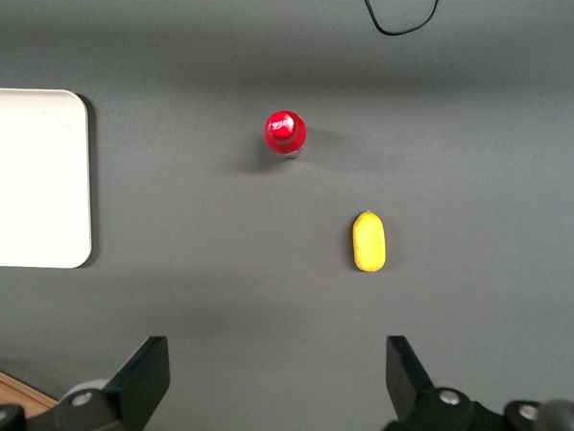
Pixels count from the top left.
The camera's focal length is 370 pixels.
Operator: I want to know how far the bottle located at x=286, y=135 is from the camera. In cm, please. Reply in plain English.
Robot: Seen from the camera, the bottle located at x=286, y=135 lies at a depth of 39.0cm.
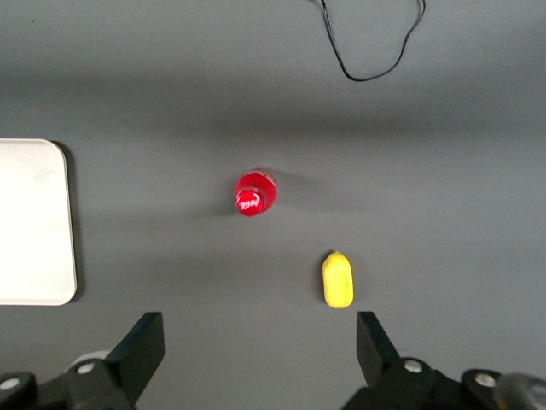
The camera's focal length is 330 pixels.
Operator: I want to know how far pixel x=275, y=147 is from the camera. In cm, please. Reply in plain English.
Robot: Seen from the camera, pixel x=275, y=147 lies at a depth of 50.3cm.
